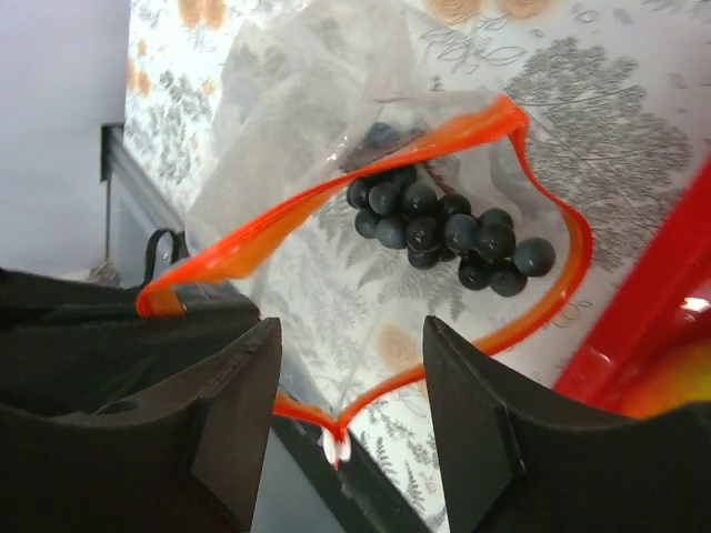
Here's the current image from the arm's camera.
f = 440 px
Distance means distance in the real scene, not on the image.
**Question:** How long would a straight line from point (650, 378) to point (182, 74) be?
**Answer:** 46.1 cm.

**Question:** How long would a straight line from point (610, 348) to point (172, 441) be?
**Answer:** 14.7 cm.

**Question:** How long would a straight line from point (369, 108) to point (653, 252) be?
**Answer:** 20.2 cm.

**Question:** So how far away from us is point (386, 414) in this picture?
**Answer:** 36.0 cm.

